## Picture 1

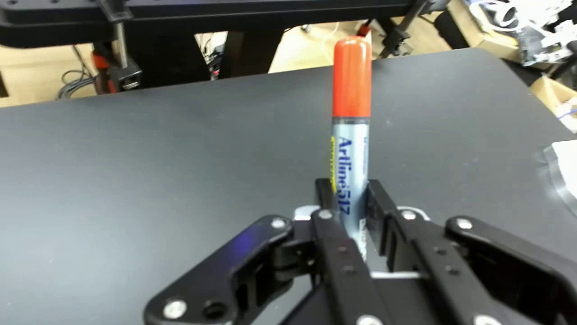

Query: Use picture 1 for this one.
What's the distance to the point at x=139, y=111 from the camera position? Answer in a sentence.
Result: Looking through the camera, the point at x=139, y=111 is about 34.5 centimeters away.
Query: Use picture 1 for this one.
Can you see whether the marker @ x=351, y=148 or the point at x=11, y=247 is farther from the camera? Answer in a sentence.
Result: For the marker @ x=351, y=148 versus the point at x=11, y=247, the deeper object is the point at x=11, y=247.
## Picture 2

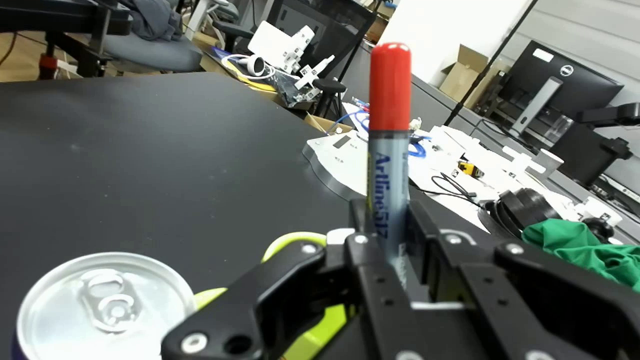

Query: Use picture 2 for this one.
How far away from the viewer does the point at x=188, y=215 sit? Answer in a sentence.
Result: The photo places the point at x=188, y=215 at a depth of 33.5 centimeters.
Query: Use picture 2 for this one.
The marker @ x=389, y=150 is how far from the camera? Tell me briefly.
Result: The depth of the marker @ x=389, y=150 is 15.3 centimeters.
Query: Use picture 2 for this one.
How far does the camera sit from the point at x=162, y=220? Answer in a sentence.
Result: From the lens, the point at x=162, y=220 is about 31.5 centimeters away.
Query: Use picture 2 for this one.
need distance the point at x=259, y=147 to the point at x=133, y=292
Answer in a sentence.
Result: Measured in 3D, the distance from the point at x=259, y=147 to the point at x=133, y=292 is 40.6 centimeters.
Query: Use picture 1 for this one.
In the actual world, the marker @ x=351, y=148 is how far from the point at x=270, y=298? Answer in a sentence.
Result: Taking depth into account, the marker @ x=351, y=148 and the point at x=270, y=298 are 7.5 centimeters apart.
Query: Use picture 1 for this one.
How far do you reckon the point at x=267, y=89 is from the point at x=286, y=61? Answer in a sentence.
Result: The point at x=286, y=61 lies at a distance from the point at x=267, y=89 of about 127.9 centimeters.
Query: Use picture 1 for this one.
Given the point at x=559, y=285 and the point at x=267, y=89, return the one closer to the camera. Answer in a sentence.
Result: Of the point at x=559, y=285 and the point at x=267, y=89, the camera is closer to the point at x=559, y=285.
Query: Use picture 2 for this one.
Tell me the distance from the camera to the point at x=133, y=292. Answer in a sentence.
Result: The distance from the camera to the point at x=133, y=292 is 12.4 centimeters.
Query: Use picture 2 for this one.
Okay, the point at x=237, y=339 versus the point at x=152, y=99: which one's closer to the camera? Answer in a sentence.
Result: From the camera's viewpoint, the closer of the point at x=237, y=339 and the point at x=152, y=99 is the point at x=237, y=339.
